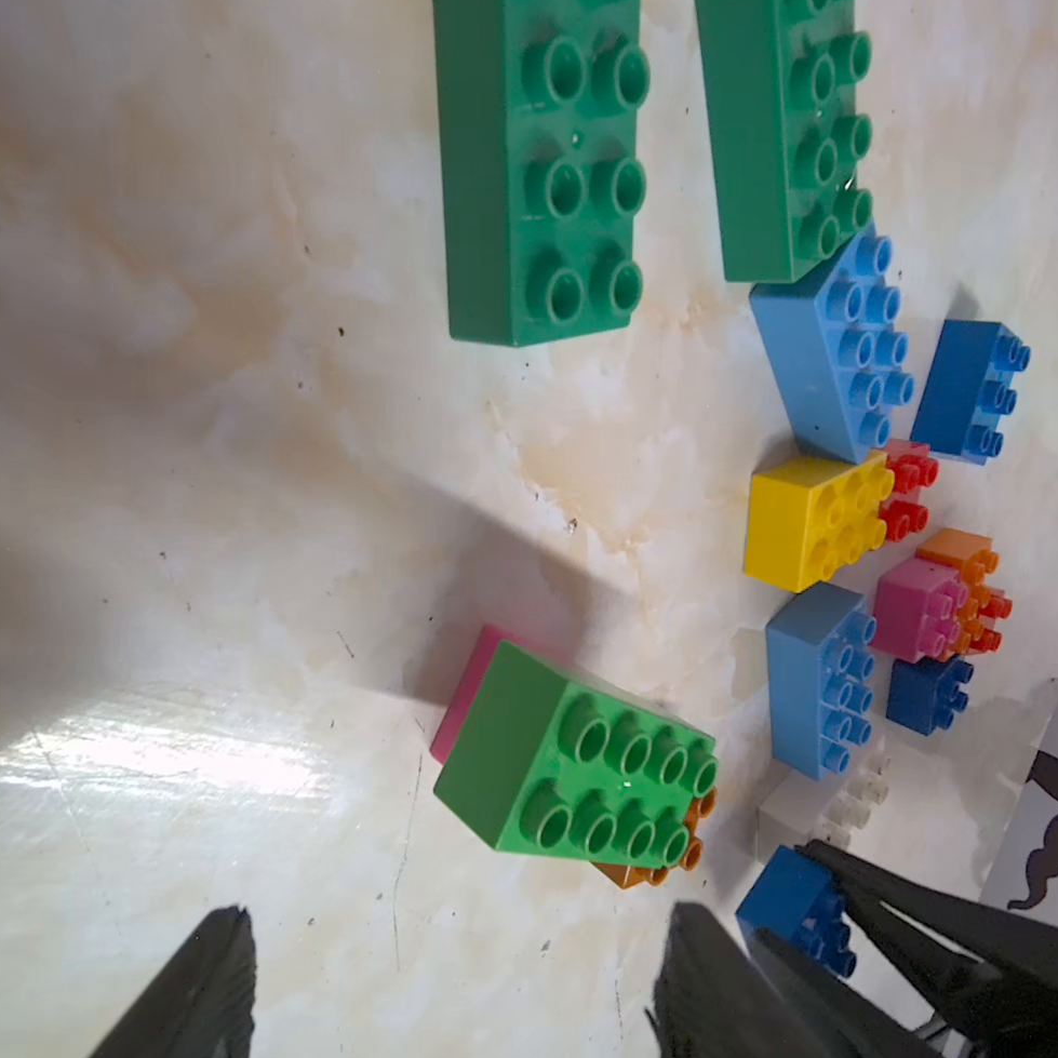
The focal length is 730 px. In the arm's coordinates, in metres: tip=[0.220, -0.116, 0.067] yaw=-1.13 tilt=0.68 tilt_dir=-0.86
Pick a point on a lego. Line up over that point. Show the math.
Lego: pixel (784, 52)
Going straight down, the gripper lands at: (266, 755)
Gap right in the picture ≈ 0.117 m
Gap up in the picture ≈ 0.124 m
Picture right, in the arm's axes = (cos(yaw), sin(yaw)) = (cos(-1.13), sin(-1.13)) = (0.427, -0.904)
Picture up, in the arm's axes = (-sin(yaw), cos(yaw)) = (0.904, 0.427)
Move = gap right × picture right + gap up × picture up = 0.117 × (0.427, -0.904) + 0.124 × (0.904, 0.427) = (0.162, -0.053) m
Goal = tip + move = (0.220, -0.116) + (0.162, -0.053) = (0.382, -0.169) m
Length of the move = √(0.162² + (-0.053)²) = 0.170 m
Lined up before the move (within 0.02 m)? 0.170 ≥ 0.02, so no
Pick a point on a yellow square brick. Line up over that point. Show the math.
Yellow square brick: pixel (813, 530)
Going straight down, the gripper lands at: (266, 755)
Gap right in the picture ≈ 0.165 m
Gap up in the picture ≈ 0.016 m
Picture right, in the arm's axes = (cos(yaw), sin(yaw)) = (cos(-1.13), sin(-1.13)) = (0.427, -0.904)
Picture up, in the arm's axes = (-sin(yaw), cos(yaw)) = (0.904, 0.427)
Move = gap right × picture right + gap up × picture up = 0.165 × (0.427, -0.904) + 0.016 × (0.904, 0.427) = (0.085, -0.142) m
Goal = tip + move = (0.220, -0.116) + (0.085, -0.142) = (0.305, -0.258) m
Length of the move = √(0.085² + (-0.142)²) = 0.165 m
Lined up before the move (within 0.02 m)? 0.165 ≥ 0.02, so no
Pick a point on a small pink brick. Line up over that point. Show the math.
Small pink brick: pixel (921, 592)
Going straight down, the gripper lands at: (266, 755)
Gap right in the picture ≈ 0.270 m
Gap up in the picture ≈ -0.028 m, after correcting for the viewing angle (in raw pixels, the point is above the landing spot)
Picture right, in the arm's axes = (cos(yaw), sin(yaw)) = (cos(-1.13), sin(-1.13)) = (0.427, -0.904)
Picture up, in the arm's axes = (-sin(yaw), cos(yaw)) = (0.904, 0.427)
Move = gap right × picture right + gap up × picture up = 0.270 × (0.427, -0.904) + (-0.028) × (0.904, 0.427) = (0.090, -0.256) m
Goal = tip + move = (0.220, -0.116) + (0.090, -0.256) = (0.310, -0.372) m
Length of the move = √(0.090² + (-0.256)²) = 0.271 m
Lined up before the move (within 0.02 m)? 0.271 ≥ 0.02, so no
